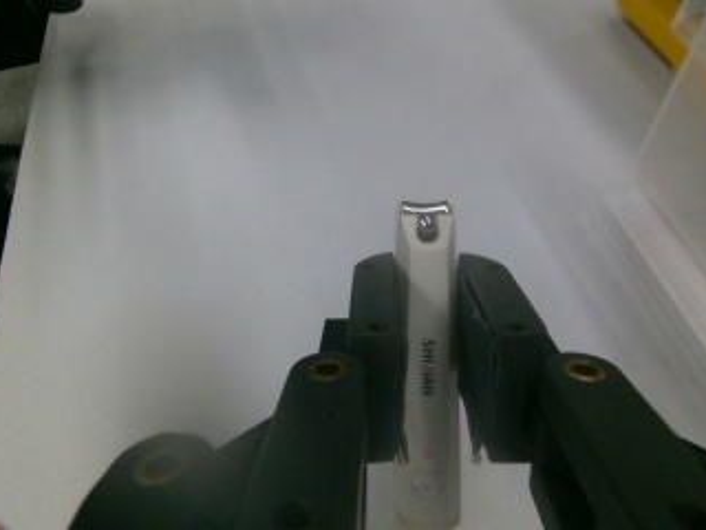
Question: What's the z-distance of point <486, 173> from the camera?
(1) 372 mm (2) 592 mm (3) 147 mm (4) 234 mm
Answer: 4

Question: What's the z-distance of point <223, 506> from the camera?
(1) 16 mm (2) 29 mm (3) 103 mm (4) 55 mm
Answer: 4

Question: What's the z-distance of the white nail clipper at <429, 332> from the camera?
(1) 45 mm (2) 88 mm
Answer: 2

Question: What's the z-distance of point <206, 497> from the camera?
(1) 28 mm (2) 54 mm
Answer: 2

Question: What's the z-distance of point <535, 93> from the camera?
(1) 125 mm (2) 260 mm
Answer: 2

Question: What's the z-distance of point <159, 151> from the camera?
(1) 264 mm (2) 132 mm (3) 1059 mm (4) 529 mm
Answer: 1

